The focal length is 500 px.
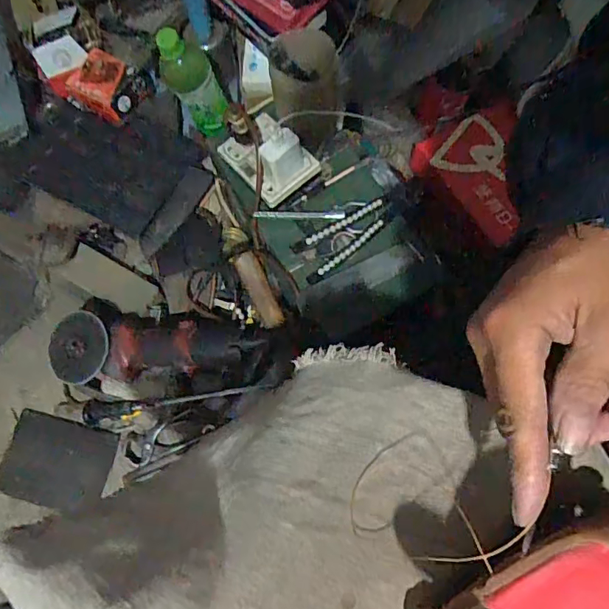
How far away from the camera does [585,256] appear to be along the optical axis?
0.23 meters

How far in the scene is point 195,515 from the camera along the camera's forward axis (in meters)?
0.32

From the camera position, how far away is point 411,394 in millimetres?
321

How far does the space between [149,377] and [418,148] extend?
46.8 centimetres

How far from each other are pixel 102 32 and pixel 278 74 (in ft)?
1.06

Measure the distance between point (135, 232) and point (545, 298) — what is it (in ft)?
2.01

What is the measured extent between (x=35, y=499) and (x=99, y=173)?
44.8cm

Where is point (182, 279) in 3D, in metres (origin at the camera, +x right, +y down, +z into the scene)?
(-0.170, -0.035, 0.689)

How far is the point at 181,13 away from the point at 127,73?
0.11m

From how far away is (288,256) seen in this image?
1.902 feet

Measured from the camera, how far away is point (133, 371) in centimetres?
63.3

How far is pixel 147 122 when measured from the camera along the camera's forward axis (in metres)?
0.70

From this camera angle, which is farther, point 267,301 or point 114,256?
point 114,256

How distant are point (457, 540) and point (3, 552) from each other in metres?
0.27

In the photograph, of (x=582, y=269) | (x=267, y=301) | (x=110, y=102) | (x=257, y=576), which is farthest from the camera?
(x=110, y=102)

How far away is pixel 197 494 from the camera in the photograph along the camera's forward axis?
35.1 centimetres

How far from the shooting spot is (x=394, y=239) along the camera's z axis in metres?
0.59

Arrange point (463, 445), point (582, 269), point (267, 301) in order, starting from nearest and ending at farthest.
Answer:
point (582, 269) → point (463, 445) → point (267, 301)

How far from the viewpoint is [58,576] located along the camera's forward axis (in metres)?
0.28

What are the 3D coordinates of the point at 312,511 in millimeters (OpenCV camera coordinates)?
(4, 114, 274)

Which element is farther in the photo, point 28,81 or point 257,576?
point 28,81

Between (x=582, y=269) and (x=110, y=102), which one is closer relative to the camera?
(x=582, y=269)

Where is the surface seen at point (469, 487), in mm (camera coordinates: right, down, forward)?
(93, 103, 279)
